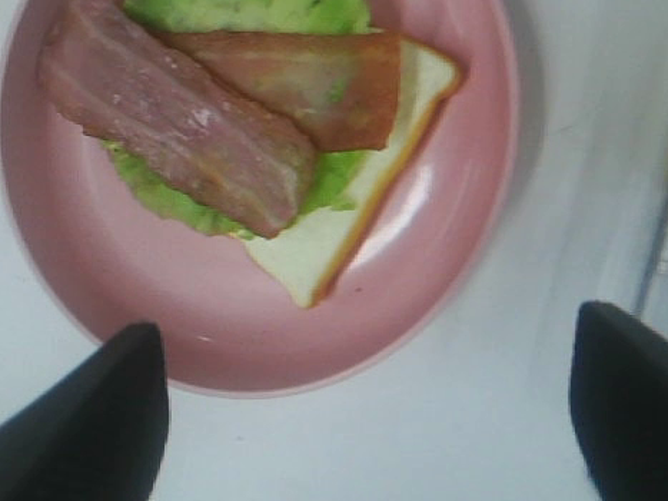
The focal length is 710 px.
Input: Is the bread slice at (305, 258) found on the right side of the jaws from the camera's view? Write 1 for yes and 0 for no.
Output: 0
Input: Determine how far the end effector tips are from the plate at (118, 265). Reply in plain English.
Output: About 8.3 inches straight-line.
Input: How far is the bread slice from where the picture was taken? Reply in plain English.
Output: Roughly 10.7 inches from the viewpoint.
